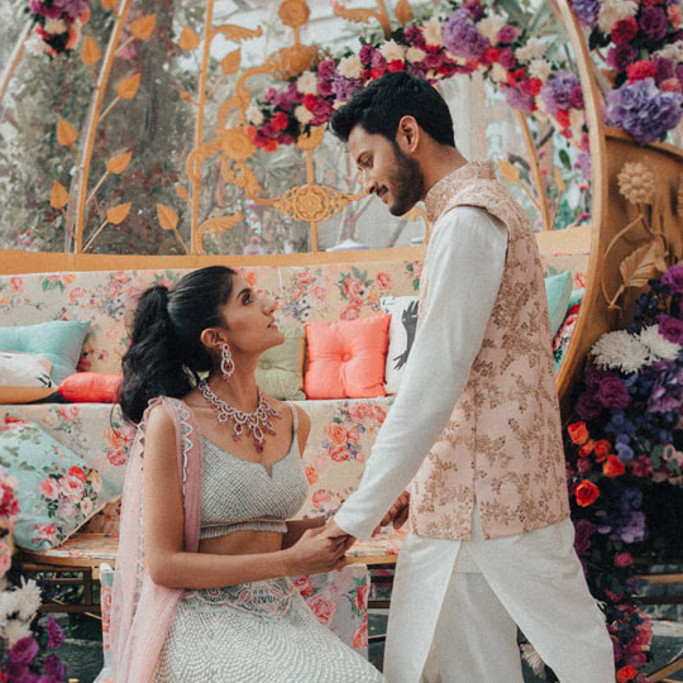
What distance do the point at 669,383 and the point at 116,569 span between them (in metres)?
1.55

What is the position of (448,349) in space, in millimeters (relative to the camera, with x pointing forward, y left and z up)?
(2054, -207, -15)

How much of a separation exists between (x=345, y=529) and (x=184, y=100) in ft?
14.2

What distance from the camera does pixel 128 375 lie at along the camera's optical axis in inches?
94.9

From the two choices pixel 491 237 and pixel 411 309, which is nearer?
pixel 491 237

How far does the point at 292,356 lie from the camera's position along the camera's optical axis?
4.98m

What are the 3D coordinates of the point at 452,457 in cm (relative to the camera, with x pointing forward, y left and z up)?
(218, -23, -24)

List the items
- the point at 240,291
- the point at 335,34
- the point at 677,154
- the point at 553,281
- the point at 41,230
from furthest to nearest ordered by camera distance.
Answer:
1. the point at 335,34
2. the point at 41,230
3. the point at 553,281
4. the point at 677,154
5. the point at 240,291

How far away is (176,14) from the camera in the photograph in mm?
6264

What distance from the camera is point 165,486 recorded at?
2199 millimetres

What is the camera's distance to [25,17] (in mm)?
5031

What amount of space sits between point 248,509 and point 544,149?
3853 mm

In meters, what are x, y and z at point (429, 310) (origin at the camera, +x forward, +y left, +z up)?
(2.10, -0.17, 0.06)

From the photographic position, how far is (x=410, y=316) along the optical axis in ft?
15.2

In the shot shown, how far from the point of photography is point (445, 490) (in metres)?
2.18

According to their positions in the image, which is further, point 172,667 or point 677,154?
point 677,154

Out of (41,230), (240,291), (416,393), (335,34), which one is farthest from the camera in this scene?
(335,34)

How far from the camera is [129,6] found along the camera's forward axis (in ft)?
18.3

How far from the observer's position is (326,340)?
4920 mm

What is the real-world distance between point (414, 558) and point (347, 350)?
2.68 m

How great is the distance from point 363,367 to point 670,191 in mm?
1906

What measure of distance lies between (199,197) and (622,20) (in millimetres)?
3080

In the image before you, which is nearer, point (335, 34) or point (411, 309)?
point (411, 309)
